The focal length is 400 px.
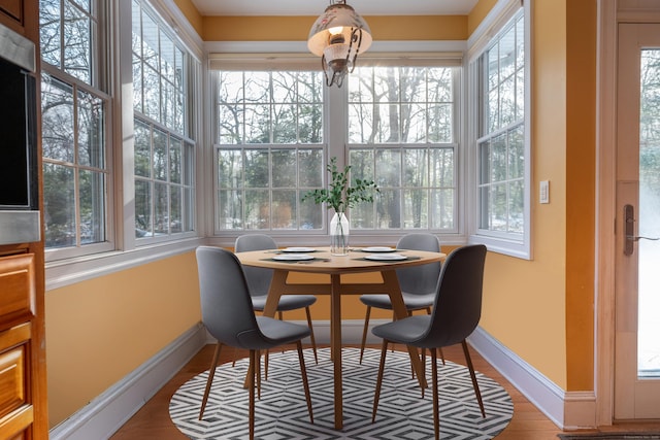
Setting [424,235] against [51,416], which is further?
[424,235]

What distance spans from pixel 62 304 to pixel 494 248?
276 centimetres

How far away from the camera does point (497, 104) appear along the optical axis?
3.14 metres

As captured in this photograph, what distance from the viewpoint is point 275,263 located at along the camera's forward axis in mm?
2080

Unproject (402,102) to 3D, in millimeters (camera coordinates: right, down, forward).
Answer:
(678, -1096, 3699)

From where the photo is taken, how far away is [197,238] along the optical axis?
348 centimetres

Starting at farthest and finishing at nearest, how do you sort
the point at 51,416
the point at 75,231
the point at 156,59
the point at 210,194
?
1. the point at 210,194
2. the point at 156,59
3. the point at 75,231
4. the point at 51,416

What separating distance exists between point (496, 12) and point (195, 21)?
2.48 metres

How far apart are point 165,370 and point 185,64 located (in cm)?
247

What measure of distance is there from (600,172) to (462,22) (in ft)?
7.20

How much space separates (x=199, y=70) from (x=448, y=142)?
93.2 inches

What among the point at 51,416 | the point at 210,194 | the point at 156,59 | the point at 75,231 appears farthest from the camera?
the point at 210,194

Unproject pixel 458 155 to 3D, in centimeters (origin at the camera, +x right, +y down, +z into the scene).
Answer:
(119, -60, 369)

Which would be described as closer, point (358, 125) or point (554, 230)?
point (554, 230)

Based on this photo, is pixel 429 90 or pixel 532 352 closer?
pixel 532 352

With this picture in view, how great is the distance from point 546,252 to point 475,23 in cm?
221

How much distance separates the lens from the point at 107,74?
219 centimetres

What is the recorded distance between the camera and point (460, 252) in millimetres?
1865

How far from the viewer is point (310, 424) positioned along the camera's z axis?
7.05 ft

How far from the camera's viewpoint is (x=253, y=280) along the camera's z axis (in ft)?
9.85

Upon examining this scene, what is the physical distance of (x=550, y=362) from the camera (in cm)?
226

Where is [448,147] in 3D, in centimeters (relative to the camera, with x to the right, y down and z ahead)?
(110, -67, 371)

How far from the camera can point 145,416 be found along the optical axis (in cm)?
224
